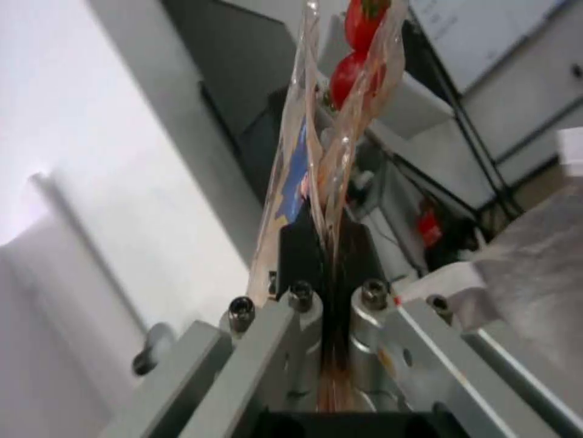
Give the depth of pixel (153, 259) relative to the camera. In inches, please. 40.9 in
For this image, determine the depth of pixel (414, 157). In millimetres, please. 2948 mm
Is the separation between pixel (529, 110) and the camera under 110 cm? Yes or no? no
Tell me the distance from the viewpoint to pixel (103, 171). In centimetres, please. 99.5 cm
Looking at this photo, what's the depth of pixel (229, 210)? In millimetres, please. 945 mm
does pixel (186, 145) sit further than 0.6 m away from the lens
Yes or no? yes
